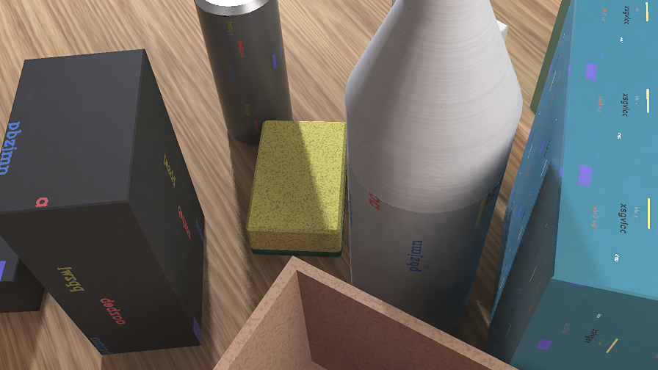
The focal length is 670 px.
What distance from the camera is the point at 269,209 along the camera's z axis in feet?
1.45

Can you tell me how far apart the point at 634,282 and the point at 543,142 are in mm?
114

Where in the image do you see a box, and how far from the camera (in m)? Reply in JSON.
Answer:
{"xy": [104, 201], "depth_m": 0.291}

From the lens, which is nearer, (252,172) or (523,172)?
(523,172)

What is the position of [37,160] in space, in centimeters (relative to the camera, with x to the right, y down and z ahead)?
(-13.4, -1.1, 30.6)

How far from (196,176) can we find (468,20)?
308mm

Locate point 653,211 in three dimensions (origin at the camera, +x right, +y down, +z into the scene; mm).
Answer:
(115, 9, 236)

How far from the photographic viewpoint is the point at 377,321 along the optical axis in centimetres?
31.0

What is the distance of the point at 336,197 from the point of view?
17.48 inches

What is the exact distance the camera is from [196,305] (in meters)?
0.42

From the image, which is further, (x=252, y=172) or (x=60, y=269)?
(x=252, y=172)

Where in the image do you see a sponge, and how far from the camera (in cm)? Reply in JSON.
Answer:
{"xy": [299, 189], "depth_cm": 44.9}

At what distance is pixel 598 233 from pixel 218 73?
0.980 ft

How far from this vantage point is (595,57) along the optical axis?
11.11 inches

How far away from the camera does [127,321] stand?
0.39 meters

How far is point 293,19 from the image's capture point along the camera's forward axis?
601mm

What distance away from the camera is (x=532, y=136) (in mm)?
381

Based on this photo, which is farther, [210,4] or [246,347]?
[210,4]

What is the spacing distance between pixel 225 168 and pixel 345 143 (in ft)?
0.32
